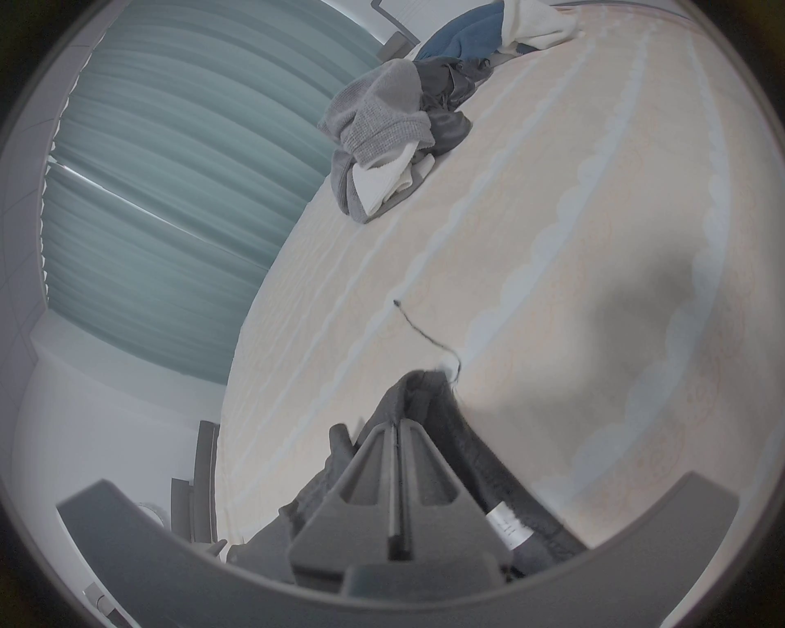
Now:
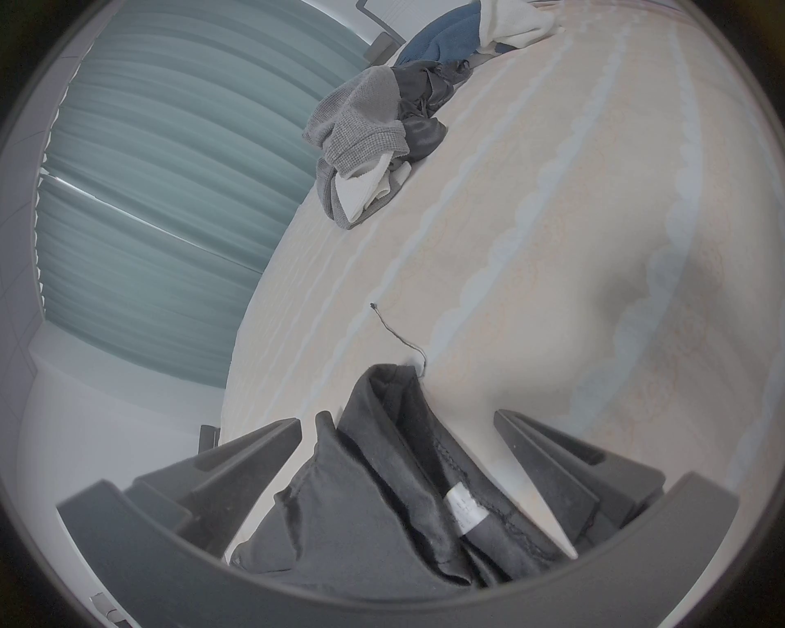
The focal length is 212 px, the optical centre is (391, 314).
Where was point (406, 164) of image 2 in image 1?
[430, 157]
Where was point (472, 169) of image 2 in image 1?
[504, 162]
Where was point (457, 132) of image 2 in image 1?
[483, 127]
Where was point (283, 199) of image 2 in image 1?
[291, 196]
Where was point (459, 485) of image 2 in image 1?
[501, 505]
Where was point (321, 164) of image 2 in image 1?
[338, 156]
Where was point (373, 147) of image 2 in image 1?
[397, 136]
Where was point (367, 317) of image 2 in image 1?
[389, 314]
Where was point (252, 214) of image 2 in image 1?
[260, 209]
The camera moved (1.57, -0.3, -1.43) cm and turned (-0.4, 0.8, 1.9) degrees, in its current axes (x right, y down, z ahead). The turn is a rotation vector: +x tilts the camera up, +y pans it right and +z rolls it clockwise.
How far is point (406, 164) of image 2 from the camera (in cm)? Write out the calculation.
Match in image 1: (430, 157)
Lens distortion: too large to triangulate
Depth ≈ 20.6 cm
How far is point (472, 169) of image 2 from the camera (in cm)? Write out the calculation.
Match in image 1: (504, 162)
Lens distortion: too large to triangulate
Depth ≈ 14.5 cm
